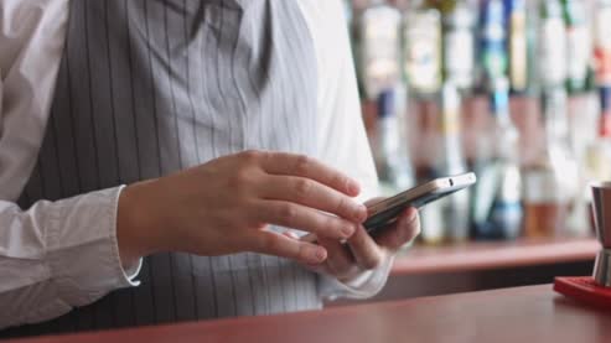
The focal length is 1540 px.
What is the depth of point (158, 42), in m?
1.306
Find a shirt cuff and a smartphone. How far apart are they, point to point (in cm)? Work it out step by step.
Shirt cuff: at (88, 248), depth ~ 115.8 cm
Smartphone: at (409, 199), depth ~ 117.0 cm
Offset across the image ~ 24.5 cm
Depth offset = 117.0 - 115.8 = 1.2 cm
Straight-line distance = sqrt(offset across the image**2 + depth offset**2) = sqrt(24.5**2 + 1.2**2) = 24.5 cm
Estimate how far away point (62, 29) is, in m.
1.277
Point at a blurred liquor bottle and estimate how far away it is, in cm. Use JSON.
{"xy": [498, 173], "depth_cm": 235.0}
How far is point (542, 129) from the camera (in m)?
2.439
